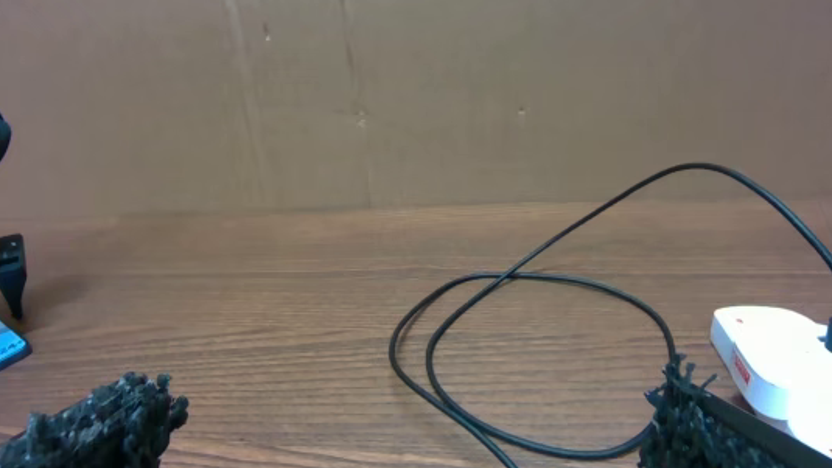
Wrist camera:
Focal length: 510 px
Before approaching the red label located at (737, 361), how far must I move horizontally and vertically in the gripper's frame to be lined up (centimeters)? 19.1 cm right, then 12.9 cm down
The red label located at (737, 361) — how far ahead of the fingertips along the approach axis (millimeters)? 165 mm
